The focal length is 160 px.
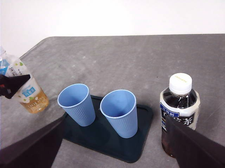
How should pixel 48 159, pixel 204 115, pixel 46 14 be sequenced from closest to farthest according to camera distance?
1. pixel 48 159
2. pixel 204 115
3. pixel 46 14

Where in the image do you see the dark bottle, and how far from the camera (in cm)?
(179,112), 23.7 cm

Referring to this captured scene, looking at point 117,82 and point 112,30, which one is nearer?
point 117,82

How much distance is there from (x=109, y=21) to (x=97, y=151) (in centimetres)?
60.5

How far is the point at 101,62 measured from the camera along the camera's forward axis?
67.3cm

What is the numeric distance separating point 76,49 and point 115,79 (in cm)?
34.1

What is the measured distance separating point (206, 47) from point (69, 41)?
26.16 inches

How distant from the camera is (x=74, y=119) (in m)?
0.476

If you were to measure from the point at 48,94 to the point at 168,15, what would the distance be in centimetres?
57.3

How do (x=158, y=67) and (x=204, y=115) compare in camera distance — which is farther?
(x=158, y=67)

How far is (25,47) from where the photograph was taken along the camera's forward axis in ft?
3.569

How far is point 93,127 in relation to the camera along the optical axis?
44.1 cm

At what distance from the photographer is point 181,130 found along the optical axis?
96 mm

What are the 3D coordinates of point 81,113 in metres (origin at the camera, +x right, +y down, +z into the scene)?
(-0.085, 0.076, 0.402)

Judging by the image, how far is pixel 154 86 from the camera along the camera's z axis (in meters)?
0.511

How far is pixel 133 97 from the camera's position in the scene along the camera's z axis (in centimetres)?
35.1

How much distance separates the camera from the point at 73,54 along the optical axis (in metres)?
0.772

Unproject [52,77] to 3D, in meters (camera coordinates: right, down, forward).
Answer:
(-0.265, -0.025, 0.669)
